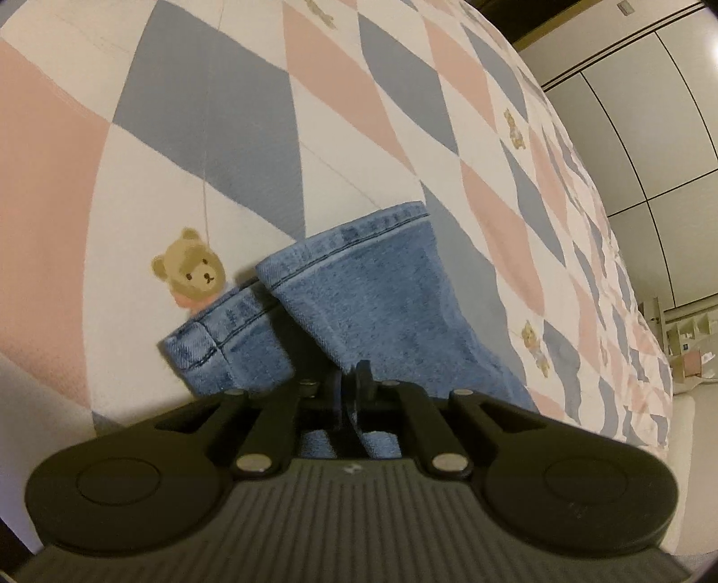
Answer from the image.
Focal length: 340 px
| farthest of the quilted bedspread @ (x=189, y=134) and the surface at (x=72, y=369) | the quilted bedspread @ (x=189, y=134) |
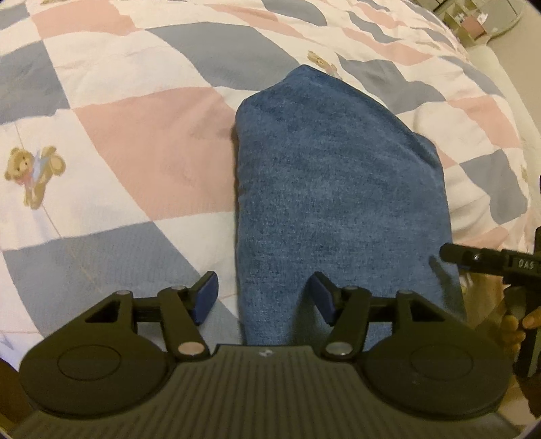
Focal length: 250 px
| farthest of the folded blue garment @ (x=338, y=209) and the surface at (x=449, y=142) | the surface at (x=449, y=142) |
